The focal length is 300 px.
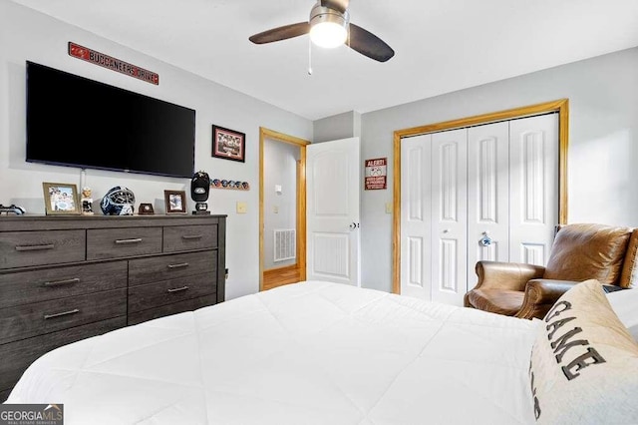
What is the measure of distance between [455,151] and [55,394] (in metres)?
3.40

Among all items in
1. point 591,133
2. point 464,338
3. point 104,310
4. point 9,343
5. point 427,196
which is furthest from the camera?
point 427,196

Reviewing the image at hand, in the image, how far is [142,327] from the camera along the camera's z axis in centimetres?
111

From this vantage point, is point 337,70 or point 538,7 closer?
point 538,7

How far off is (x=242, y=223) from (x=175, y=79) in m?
1.48

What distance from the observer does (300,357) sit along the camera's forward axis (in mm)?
891

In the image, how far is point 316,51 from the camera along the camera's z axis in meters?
2.40

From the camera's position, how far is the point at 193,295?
234 cm

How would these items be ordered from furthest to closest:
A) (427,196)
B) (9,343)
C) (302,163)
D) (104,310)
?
(302,163), (427,196), (104,310), (9,343)

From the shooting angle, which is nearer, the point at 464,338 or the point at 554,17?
the point at 464,338

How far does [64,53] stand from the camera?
2068 mm

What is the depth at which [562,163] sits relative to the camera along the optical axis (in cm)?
258

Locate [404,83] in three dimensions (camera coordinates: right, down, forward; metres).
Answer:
(0.84, -1.27, 2.99)

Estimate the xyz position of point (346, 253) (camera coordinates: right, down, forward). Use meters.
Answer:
(0.34, 0.51, 3.73)

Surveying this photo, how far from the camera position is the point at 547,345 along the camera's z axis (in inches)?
27.8

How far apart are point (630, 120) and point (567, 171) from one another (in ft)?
1.71

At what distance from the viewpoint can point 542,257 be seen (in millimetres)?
2723

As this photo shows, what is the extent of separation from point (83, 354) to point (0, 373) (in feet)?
3.79

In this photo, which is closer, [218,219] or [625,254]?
[625,254]

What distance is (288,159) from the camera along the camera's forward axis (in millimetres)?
5715

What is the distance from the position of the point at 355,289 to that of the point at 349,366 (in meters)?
0.86

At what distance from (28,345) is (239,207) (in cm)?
191

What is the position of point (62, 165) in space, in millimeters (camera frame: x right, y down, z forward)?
(-1704, -314, 2023)
